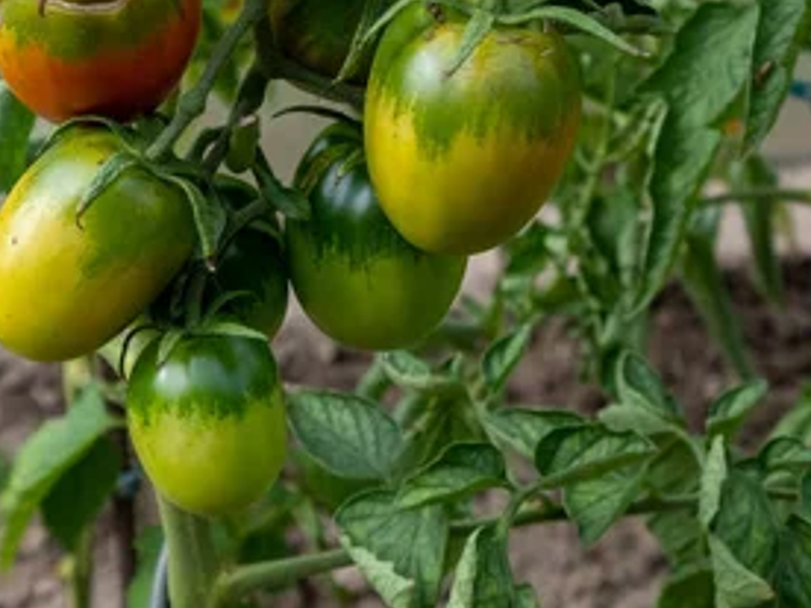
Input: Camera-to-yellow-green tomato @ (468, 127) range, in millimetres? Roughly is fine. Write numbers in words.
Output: seven hundred eighteen millimetres
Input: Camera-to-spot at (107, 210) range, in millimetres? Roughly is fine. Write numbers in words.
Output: seven hundred fifty-one millimetres
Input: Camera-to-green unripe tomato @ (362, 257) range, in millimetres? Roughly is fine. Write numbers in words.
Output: seven hundred seventy-seven millimetres
